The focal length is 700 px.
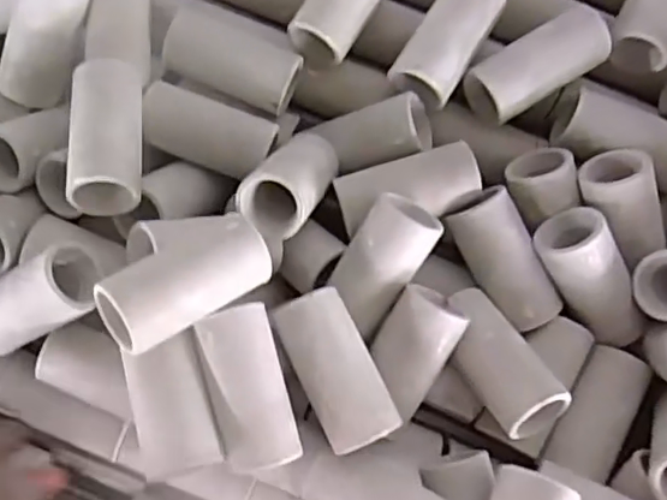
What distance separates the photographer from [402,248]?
1.257 ft

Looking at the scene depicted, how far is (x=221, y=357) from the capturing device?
351mm

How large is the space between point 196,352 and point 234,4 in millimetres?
257

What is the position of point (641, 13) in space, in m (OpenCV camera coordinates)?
(0.188, -0.145, 0.457)

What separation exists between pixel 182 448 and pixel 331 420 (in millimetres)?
79

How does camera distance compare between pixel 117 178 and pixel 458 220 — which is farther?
pixel 458 220

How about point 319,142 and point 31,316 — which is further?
point 319,142

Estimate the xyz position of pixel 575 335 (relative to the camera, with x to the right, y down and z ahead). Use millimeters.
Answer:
(143, 52, 430)

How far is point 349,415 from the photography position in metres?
0.359

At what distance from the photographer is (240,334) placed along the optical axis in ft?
1.156

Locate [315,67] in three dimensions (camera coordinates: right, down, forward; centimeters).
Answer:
(-1.2, -11.9, 46.0)

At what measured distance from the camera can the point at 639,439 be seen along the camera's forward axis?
422mm

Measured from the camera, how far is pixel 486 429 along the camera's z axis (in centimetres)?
43.2

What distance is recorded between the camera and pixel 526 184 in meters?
0.436

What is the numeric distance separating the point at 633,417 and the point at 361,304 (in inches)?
7.07

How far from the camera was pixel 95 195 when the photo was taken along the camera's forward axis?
0.371m

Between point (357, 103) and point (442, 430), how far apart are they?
21.7 cm

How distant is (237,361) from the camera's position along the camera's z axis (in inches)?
13.82

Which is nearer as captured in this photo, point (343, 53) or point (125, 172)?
point (125, 172)

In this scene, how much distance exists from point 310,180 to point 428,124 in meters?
0.103

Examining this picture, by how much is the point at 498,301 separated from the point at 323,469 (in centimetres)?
14.5
